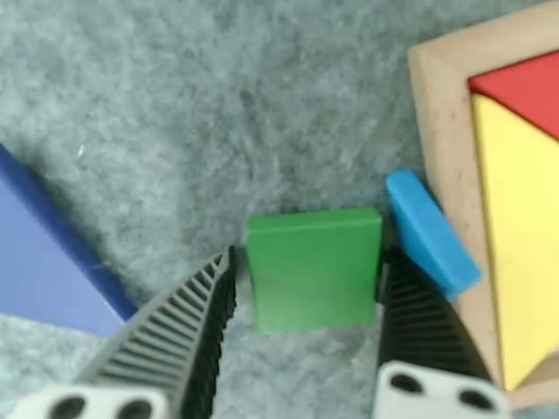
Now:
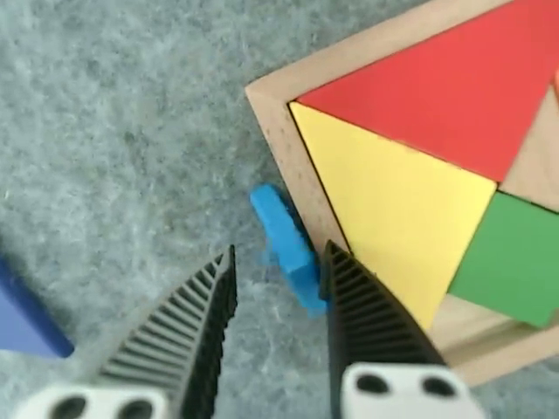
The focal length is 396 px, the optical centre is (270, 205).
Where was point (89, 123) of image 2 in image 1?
[193, 69]
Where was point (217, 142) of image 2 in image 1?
[353, 113]
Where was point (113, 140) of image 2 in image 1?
[222, 94]
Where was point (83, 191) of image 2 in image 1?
[178, 156]
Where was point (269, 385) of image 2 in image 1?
[357, 374]
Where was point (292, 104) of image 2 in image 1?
[474, 80]
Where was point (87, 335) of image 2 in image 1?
hidden
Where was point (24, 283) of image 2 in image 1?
[98, 255]
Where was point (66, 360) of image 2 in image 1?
hidden
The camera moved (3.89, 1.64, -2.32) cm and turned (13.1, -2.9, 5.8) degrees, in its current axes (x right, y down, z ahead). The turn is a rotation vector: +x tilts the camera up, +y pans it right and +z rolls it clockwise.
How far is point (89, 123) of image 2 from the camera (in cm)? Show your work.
Same point in image 1: (193, 69)
Lens distortion: small
Without the rotation = (193, 69) rotated by (-13.1, 2.9, -5.8) degrees = (209, 172)
Shift in x = 209 - 89 = 120 px
Pixels from centre = 209 - 270 = -61 px
Depth = (focal length · move right - pixels from centre · move ahead) / shift = (396 · 3.89 - (-61) · (-2.32)) / 120 = (1540.44 - 141.52) / 120 = 1398.92 / 120 = 11.7 cm
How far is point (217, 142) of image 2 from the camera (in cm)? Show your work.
Same point in image 1: (353, 113)
Lens distortion: small
Without the rotation = (353, 113) rotated by (-13.1, 2.9, -5.8) degrees = (366, 196)
Shift in x = 366 - 217 = 149 px
Pixels from centre = 366 - 270 = 96 px
Depth = (focal length · move right - pixels from centre · move ahead) / shift = (396 · 3.89 - 96 · (-2.32)) / 149 = (1540.44 - (-222.72)) / 149 = 1763.16 / 149 = 11.8 cm
